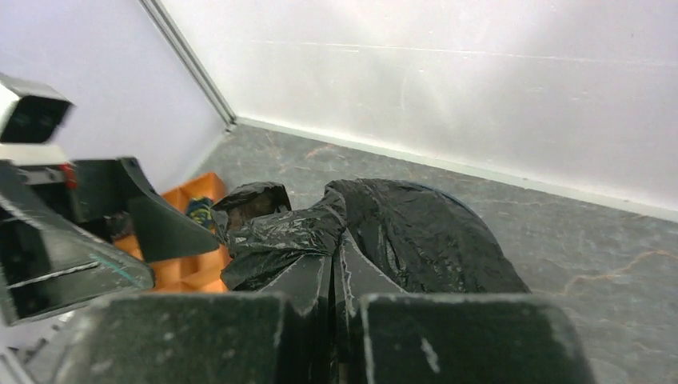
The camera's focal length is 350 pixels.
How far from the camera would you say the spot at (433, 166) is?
Estimated at 27.1 inches.
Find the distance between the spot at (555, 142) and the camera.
The camera is 21.3 inches from the spot at (555, 142).
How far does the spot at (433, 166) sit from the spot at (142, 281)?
It comes to 22.8 inches.
